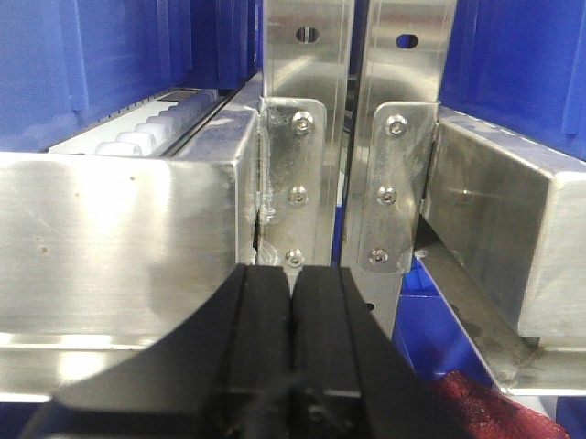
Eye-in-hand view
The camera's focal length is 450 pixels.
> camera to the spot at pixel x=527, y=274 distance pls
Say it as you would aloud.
seven inches
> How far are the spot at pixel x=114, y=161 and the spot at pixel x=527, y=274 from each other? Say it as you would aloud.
seven inches
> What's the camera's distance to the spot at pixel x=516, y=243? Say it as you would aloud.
eight inches
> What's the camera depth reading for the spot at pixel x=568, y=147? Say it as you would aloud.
eleven inches
